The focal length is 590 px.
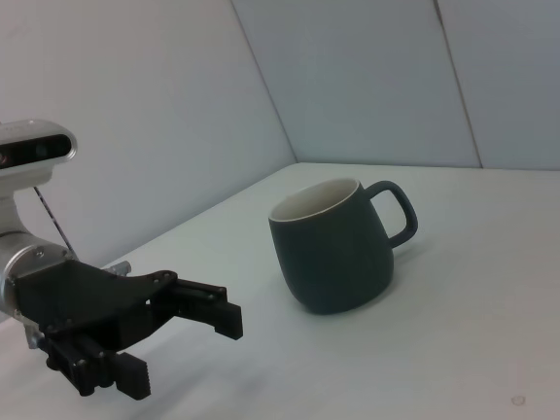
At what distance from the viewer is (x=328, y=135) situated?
821 millimetres

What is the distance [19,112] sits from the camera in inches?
29.38

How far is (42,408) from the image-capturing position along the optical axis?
50.2 centimetres

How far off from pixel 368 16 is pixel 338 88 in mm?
124

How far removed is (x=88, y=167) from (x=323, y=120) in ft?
1.054

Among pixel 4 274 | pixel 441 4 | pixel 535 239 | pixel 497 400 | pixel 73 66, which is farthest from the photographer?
pixel 73 66

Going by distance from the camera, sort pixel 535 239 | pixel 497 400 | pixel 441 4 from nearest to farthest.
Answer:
pixel 497 400 → pixel 535 239 → pixel 441 4

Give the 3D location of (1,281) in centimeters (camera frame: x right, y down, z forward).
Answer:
(-17.6, 4.5, 37.9)

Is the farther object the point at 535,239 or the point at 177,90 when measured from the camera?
the point at 177,90

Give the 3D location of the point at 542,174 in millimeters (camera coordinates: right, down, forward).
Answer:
(249, -34, 560)

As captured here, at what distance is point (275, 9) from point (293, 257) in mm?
424

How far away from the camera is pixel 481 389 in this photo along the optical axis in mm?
329

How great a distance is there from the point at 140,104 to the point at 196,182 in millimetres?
136

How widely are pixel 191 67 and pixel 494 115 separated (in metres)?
0.441

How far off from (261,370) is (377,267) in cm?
12.0

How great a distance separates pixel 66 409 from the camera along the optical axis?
0.485m

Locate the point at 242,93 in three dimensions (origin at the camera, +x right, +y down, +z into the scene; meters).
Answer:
(-0.056, -0.174, 0.885)

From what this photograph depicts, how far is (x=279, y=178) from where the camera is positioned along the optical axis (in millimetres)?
897

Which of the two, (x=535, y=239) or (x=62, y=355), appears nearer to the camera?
(x=62, y=355)

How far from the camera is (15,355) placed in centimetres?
63.5

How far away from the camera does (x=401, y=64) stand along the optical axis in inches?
25.03

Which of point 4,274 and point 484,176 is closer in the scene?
point 4,274

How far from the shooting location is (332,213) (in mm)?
438
